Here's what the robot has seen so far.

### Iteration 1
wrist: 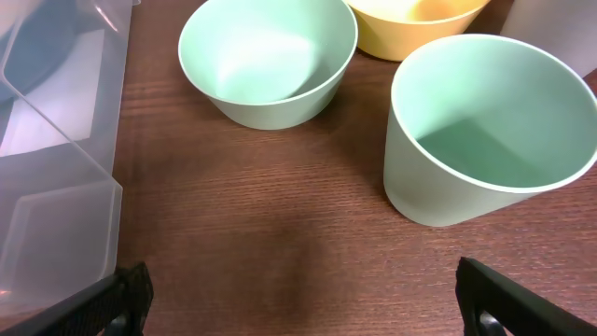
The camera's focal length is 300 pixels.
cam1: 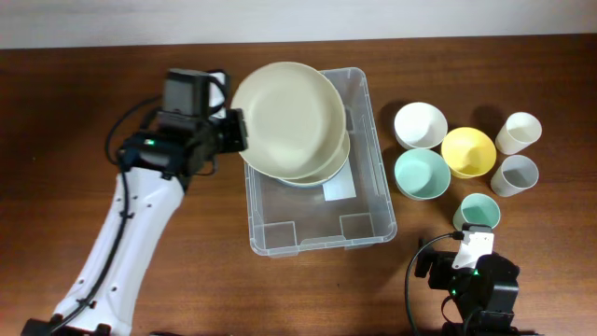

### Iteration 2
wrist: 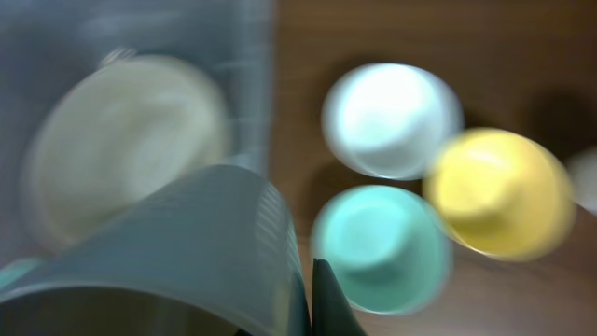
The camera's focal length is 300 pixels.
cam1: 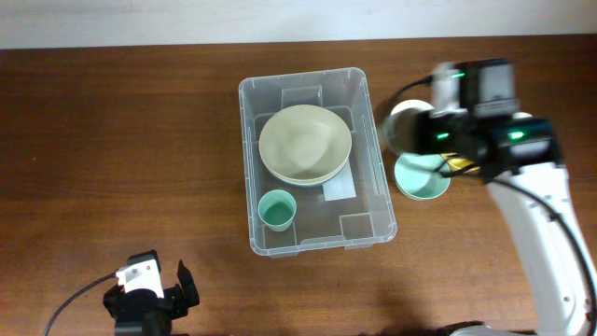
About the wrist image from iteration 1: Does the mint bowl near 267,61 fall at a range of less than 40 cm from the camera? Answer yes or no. Yes.
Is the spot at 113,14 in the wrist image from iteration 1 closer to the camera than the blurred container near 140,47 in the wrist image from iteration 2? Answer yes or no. Yes.
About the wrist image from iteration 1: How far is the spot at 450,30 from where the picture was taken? 20.0 cm.
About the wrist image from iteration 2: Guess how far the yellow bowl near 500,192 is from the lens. 32.6 cm.
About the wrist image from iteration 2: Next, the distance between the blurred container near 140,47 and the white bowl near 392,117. 29.8 cm.
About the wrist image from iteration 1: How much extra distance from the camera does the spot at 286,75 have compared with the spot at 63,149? 6.8 cm.
